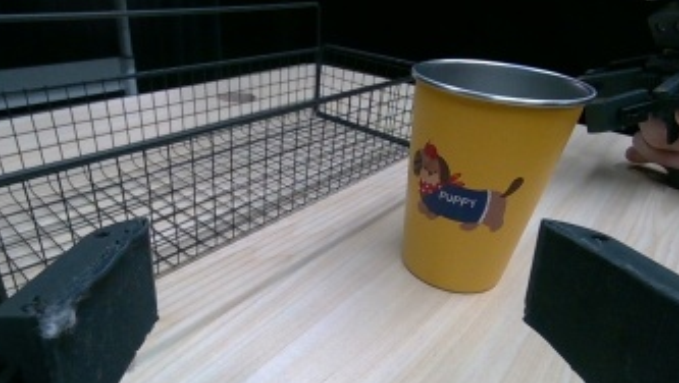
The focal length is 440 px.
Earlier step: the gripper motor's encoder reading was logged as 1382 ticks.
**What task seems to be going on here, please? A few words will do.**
Probably picking up the cup.

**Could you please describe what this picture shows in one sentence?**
A yellow metal cup with a cartoon dog on it stands on a pale wooden surface beside a black wire basket, with dark gripper jaws in the foreground.

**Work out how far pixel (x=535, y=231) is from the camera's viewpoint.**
It's about 32.3 cm away.

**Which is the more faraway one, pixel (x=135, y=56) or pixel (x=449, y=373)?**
It's pixel (x=135, y=56).

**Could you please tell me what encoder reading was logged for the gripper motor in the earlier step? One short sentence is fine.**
The logged encoder reading was 1382 ticks.

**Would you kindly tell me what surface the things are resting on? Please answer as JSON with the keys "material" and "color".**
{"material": "wood", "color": "light"}

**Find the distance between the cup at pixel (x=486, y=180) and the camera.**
That's 21.1 cm.

